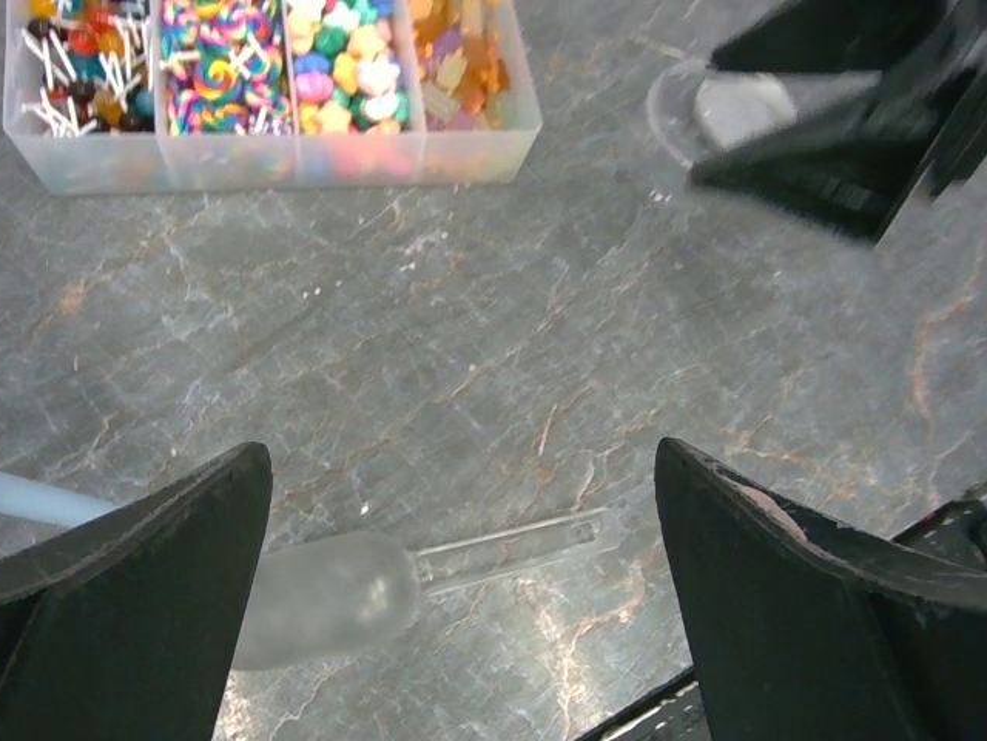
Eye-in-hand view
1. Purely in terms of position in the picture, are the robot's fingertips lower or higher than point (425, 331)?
Lower
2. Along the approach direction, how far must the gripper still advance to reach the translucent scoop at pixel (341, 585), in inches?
About 2.2 inches
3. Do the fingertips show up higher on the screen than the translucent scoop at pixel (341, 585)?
Yes
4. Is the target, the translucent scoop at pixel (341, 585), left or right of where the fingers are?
Left
